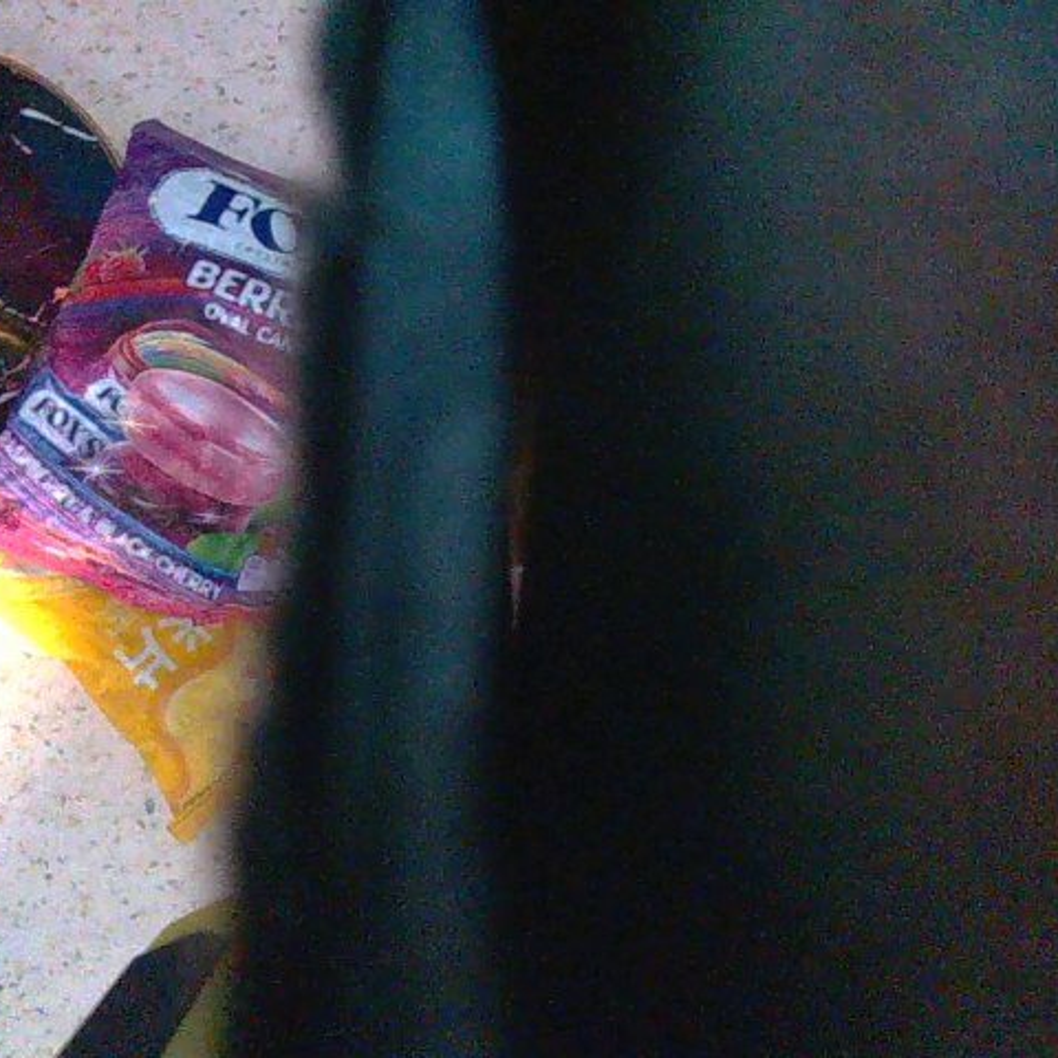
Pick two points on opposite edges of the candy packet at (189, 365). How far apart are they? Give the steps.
True size ≈ 14.6 cm
Edges: (89, 582), (275, 180)
Size in the image = √((275 − 89)² + (582 − 180)²) = 443 px
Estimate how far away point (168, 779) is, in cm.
27.0
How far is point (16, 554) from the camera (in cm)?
24.5
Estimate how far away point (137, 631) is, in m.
0.265
